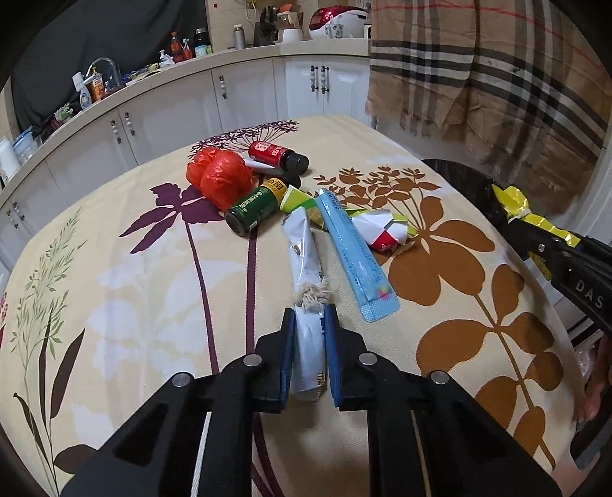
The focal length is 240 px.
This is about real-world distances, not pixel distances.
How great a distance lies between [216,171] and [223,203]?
0.027 metres

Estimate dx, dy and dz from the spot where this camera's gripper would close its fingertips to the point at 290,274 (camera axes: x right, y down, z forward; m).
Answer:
(-0.012, -0.023, 0.019)

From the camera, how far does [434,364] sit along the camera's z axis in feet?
0.347

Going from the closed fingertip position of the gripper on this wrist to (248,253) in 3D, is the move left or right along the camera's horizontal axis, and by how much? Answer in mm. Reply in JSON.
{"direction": "left", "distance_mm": 43}

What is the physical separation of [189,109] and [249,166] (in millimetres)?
915

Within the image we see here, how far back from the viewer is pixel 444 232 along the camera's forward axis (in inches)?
6.56

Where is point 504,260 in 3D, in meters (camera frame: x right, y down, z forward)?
(0.163, 0.003, 0.146)

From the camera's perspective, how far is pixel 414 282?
14.0cm

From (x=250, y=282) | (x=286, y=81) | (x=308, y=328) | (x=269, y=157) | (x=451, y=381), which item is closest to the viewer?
(x=451, y=381)

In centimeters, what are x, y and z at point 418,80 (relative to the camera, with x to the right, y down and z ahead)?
(25.2, -40.7, 38.5)

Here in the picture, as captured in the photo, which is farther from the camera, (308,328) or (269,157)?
(269,157)

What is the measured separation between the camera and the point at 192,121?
82.5 centimetres

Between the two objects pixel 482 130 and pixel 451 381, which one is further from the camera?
pixel 482 130

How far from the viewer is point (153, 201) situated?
215 mm

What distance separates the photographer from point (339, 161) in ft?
0.779

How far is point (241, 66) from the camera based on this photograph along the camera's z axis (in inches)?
29.80

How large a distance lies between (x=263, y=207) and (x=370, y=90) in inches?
23.87

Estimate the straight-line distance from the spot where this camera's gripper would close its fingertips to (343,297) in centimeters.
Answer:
2.4

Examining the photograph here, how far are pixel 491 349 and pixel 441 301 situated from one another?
0.160 feet

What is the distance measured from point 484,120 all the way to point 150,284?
0.577 m

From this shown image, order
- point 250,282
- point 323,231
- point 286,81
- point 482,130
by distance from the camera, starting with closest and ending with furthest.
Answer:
1. point 250,282
2. point 323,231
3. point 482,130
4. point 286,81

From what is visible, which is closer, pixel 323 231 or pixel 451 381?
pixel 451 381

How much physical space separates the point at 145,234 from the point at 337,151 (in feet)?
0.734

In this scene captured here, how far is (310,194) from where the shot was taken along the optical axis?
0.658ft

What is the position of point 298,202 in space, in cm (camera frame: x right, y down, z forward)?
(-0.8, -4.0, 16.9)

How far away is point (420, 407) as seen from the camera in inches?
2.44

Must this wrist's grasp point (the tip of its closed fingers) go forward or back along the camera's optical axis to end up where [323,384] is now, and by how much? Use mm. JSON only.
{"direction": "back", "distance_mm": 32}
